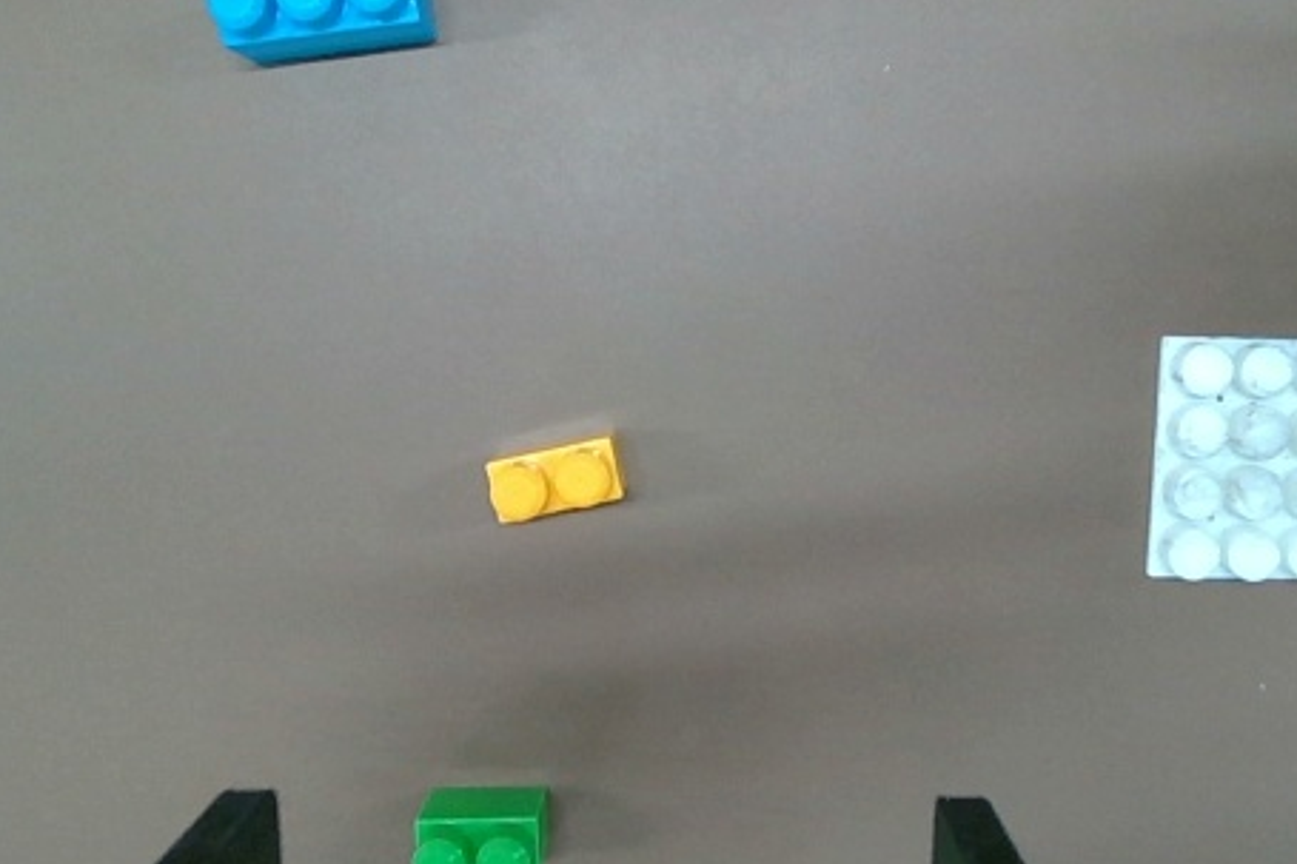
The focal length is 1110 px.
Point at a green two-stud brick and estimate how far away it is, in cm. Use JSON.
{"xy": [480, 831], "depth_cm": 56.3}
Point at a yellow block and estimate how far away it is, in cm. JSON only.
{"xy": [537, 483], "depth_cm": 53.6}
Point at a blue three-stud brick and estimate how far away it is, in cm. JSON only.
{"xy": [303, 12], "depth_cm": 50.5}
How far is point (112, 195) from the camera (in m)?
0.561
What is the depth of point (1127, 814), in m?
0.602
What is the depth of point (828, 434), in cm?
57.7
